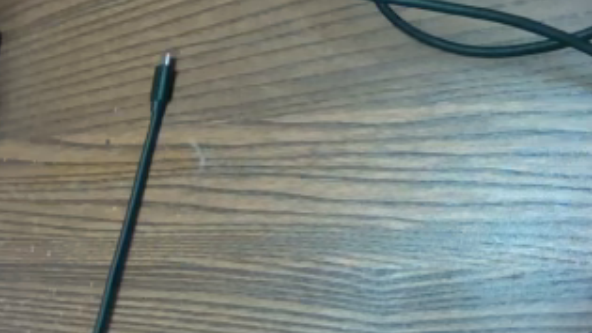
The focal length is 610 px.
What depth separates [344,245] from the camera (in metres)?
0.280

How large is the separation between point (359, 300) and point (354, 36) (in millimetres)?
124

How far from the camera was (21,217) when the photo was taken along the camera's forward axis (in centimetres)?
35.6

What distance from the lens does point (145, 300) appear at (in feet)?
1.033

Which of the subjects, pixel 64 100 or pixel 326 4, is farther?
pixel 64 100

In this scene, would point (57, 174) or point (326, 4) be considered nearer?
point (326, 4)

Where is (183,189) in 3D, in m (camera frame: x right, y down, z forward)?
(-0.058, 0.011, 0.318)

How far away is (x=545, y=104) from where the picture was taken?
0.843ft

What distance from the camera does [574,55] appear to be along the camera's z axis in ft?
0.841

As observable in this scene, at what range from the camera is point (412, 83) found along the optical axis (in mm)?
281

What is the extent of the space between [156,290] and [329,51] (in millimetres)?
148

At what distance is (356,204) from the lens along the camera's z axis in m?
0.282

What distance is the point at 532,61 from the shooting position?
0.262m

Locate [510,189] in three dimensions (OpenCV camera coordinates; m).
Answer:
(0.090, 0.009, 0.257)

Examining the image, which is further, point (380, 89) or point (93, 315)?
point (93, 315)

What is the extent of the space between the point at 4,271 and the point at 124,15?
16.3 cm

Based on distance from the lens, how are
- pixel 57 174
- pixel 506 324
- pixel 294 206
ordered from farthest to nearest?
pixel 57 174
pixel 294 206
pixel 506 324

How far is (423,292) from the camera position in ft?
0.863

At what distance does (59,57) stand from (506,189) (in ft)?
0.886

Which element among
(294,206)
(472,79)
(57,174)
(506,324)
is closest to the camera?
(506,324)

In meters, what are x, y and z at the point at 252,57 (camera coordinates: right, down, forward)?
(-0.023, -0.057, 0.317)

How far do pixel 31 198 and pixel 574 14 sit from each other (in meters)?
0.303

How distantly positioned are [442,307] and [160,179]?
0.157m
